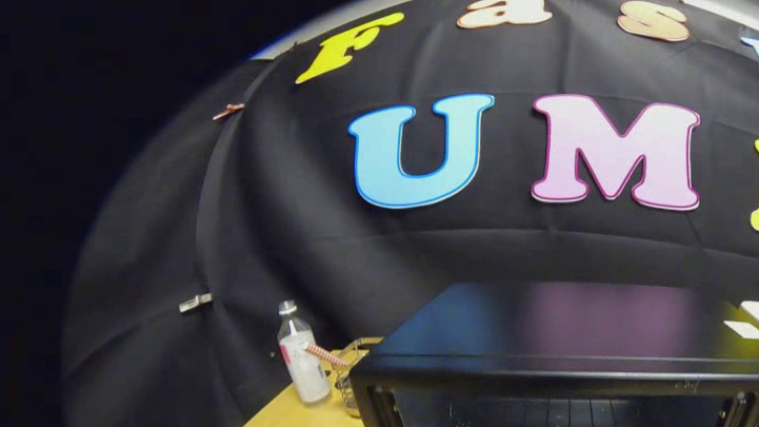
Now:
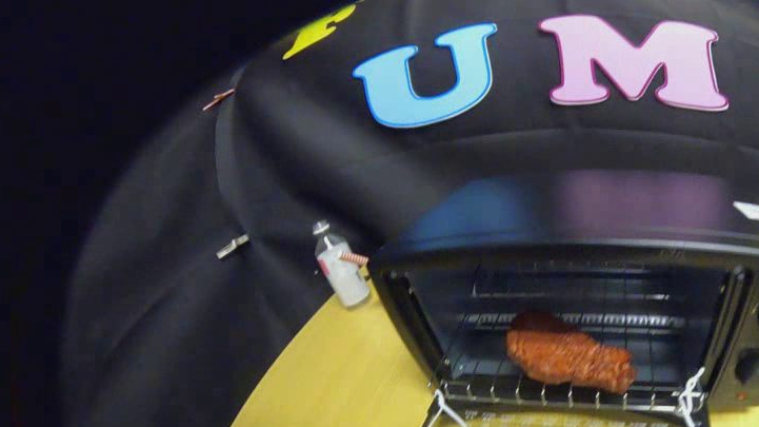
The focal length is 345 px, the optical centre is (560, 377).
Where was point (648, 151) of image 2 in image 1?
[617, 258]
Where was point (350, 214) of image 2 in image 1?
[316, 298]
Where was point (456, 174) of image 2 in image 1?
[427, 271]
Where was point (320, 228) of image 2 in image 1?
[287, 309]
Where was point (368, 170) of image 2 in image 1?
[342, 252]
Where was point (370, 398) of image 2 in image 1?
out of view
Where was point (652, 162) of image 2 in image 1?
[619, 270]
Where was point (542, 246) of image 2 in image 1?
[556, 376]
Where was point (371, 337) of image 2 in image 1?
out of view
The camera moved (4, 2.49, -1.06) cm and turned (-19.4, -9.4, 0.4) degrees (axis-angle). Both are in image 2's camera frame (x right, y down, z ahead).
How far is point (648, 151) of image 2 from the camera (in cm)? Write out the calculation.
Same point in image 1: (617, 258)
Lens distortion: too large to triangulate
Depth ≈ 54.1 cm
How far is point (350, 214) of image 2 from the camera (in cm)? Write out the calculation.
Same point in image 1: (316, 298)
Lens distortion: too large to triangulate
Depth ≈ 65.0 cm
